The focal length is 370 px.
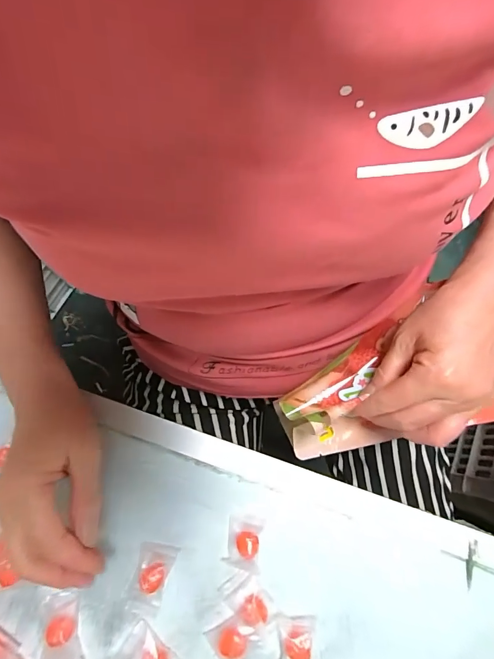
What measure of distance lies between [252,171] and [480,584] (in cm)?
36.9

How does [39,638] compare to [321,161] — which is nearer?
[321,161]

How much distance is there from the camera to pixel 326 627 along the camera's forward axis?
0.30 m

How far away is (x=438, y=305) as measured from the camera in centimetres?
27.8

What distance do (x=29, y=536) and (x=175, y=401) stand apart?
0.634 feet

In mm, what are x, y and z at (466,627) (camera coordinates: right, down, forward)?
(179, 243, 299)

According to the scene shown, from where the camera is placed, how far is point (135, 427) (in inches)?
13.69

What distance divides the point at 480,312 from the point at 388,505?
6.95 inches

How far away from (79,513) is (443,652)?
0.31 meters

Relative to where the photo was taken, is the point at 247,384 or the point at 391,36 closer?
the point at 391,36

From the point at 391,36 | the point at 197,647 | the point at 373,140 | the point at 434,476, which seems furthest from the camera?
the point at 434,476

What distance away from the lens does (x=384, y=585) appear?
0.31 m

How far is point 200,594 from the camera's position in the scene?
0.31 metres

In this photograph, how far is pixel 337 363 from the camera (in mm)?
327

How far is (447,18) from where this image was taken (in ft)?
0.49

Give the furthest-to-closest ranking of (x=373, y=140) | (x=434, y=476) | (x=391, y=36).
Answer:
(x=434, y=476), (x=373, y=140), (x=391, y=36)

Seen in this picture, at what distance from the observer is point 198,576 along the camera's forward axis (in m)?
0.31

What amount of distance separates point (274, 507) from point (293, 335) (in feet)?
0.51

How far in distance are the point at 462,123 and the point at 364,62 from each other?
0.06 m

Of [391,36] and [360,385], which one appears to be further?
[360,385]

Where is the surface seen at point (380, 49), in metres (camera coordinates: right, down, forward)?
(0.055, -0.114, 0.155)

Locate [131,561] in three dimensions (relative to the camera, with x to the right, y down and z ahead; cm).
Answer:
(-10.0, 20.1, 31.7)

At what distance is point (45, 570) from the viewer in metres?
0.26
